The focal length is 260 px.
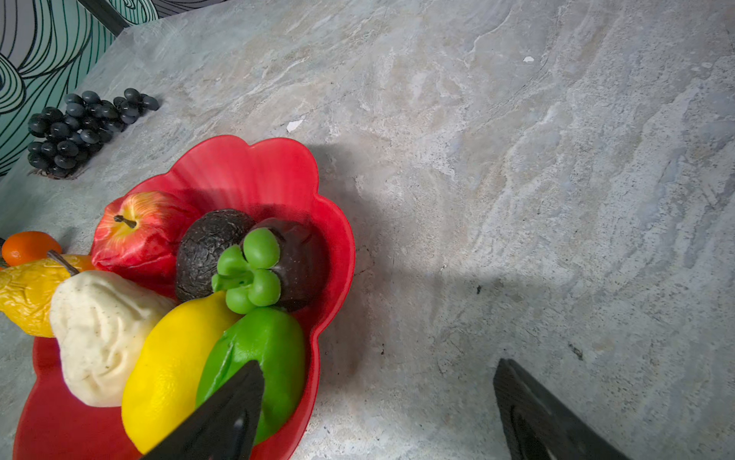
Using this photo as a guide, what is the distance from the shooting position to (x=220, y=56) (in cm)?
40.8

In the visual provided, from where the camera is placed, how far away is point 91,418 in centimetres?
17.5

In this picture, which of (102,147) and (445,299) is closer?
(445,299)

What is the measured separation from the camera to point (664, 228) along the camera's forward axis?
16.2 cm

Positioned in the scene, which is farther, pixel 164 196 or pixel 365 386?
pixel 164 196

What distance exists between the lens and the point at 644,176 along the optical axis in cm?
17.7

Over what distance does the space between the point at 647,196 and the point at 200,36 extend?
0.643 meters

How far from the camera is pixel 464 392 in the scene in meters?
0.155

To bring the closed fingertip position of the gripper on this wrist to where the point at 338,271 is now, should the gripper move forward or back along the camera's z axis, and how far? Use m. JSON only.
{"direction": "forward", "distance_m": 0.077}

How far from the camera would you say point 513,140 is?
0.214m

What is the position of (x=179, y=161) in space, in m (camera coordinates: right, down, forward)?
(-0.181, -0.055, 0.235)

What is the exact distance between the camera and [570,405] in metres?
0.140

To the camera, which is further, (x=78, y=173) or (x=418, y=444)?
(x=78, y=173)

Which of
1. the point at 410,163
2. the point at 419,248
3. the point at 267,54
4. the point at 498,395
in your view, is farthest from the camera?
the point at 267,54

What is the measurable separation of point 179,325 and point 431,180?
0.198 meters

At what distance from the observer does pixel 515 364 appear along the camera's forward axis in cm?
8.9

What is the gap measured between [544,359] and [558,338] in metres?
0.015

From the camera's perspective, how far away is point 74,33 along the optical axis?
1.796ft

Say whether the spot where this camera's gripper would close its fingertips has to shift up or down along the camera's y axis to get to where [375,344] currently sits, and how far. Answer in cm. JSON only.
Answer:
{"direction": "down", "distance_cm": 2.6}

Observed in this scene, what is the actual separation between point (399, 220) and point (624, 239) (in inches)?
5.81

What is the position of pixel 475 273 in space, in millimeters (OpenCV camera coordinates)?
(68, 31, 180)

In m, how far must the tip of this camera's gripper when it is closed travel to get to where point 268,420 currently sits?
0.074

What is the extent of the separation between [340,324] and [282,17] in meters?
0.451

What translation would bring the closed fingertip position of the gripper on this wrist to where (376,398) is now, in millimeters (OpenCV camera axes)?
(0, 52, 71)

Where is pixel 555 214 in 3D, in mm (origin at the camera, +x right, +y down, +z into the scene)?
(125, -8, 182)

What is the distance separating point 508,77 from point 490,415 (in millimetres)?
256

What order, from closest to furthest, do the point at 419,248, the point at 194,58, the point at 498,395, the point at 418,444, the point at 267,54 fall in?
the point at 498,395 → the point at 418,444 → the point at 419,248 → the point at 267,54 → the point at 194,58
